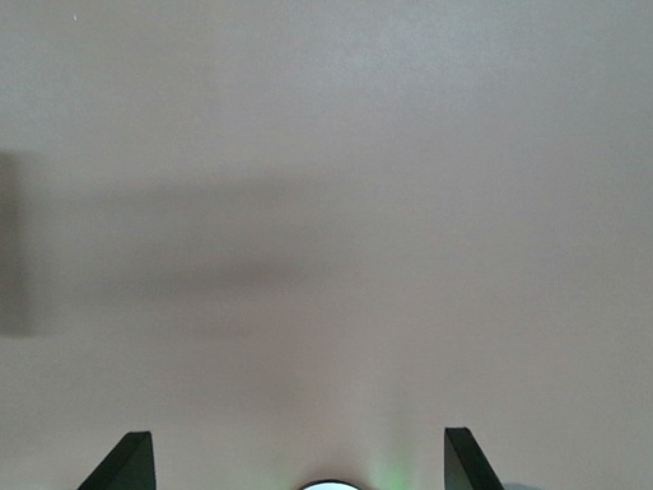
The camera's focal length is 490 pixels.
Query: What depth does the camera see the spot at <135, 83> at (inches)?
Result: Around 23.0 in.
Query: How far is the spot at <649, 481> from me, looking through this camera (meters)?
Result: About 0.743 m.
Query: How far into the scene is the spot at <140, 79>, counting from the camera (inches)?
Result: About 22.9 in from the camera.
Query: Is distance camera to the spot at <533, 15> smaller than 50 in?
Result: Yes.
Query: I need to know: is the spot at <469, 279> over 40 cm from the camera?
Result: Yes.
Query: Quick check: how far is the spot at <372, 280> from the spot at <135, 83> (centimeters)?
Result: Around 37.6 cm.
